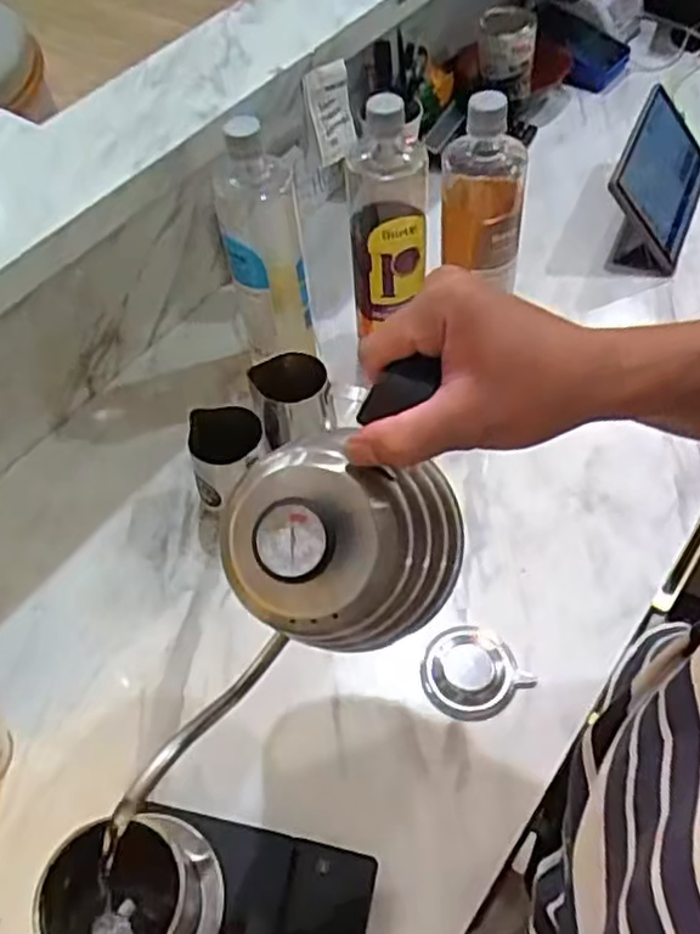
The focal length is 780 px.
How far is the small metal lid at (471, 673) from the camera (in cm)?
61.1
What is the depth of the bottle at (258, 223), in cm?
72.6
